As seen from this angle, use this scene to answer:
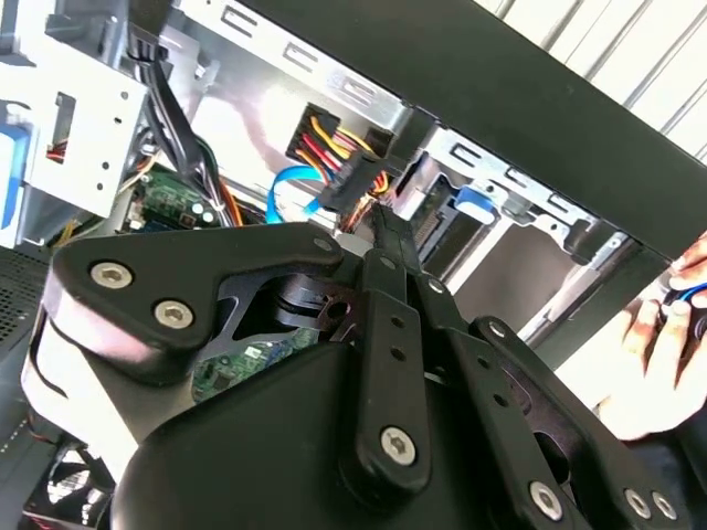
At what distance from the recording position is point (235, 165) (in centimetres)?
34.1

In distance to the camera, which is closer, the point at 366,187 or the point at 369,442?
the point at 369,442

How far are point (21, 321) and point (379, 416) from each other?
1.007ft

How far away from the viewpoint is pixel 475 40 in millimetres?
140

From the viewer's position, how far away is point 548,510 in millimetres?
65

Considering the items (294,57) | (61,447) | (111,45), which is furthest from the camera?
(61,447)

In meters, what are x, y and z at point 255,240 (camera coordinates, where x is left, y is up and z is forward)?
(0.023, 0.005, 0.103)

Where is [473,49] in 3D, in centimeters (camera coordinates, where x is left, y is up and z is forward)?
(-3.9, 6.9, 14.1)

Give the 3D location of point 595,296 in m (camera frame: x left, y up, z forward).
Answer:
(-0.107, -0.015, 0.192)

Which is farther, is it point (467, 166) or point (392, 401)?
point (467, 166)

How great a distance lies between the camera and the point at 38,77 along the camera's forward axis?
0.155m

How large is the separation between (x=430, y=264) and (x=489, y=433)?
5.26 inches

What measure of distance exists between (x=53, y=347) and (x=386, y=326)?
0.061 m

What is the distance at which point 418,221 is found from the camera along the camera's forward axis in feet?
0.678

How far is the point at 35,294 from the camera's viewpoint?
30.4 cm

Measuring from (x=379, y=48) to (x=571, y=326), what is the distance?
0.147 metres

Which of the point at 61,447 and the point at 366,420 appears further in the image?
the point at 61,447

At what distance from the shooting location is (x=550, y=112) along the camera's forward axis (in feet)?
0.497

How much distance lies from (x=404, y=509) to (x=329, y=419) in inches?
0.72

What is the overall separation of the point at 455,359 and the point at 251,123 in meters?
0.277

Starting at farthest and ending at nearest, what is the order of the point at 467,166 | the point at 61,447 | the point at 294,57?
1. the point at 61,447
2. the point at 467,166
3. the point at 294,57

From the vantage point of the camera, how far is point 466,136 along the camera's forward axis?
0.513ft

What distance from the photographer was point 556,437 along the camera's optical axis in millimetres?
101
